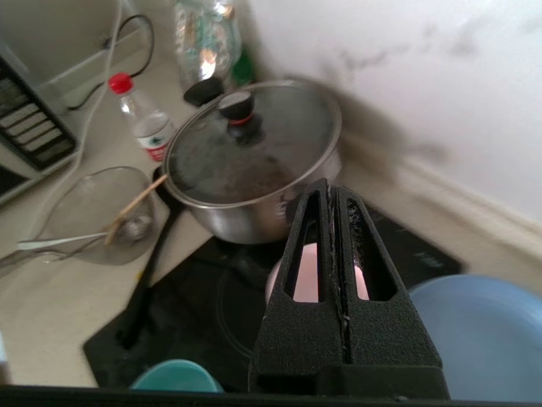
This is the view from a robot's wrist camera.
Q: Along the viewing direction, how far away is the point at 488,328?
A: 15.1 inches
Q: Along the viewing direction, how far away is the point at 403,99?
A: 19.0 inches
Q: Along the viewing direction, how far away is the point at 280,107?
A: 21.6 inches
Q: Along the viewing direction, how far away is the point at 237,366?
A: 17.0 inches
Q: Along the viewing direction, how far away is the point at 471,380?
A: 14.2 inches
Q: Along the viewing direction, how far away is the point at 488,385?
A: 13.9 inches
